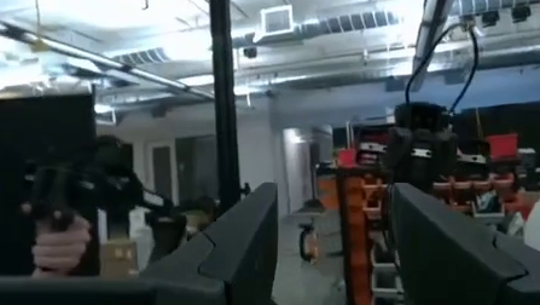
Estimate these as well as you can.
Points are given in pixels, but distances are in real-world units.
The spot at pixel 156,91 and the spot at pixel 109,52 are 1.21 meters apart.
Seen from the camera, the spot at pixel 221,102 lies at a depth of 0.77 meters.
The camera sees the spot at pixel 470,93 at a depth of 4.52 meters.
A string stretched from the spot at pixel 470,93 to the spot at pixel 221,102 would measure 4.56 meters.
From the lens, the spot at pixel 535,240 is about 0.52 meters away.
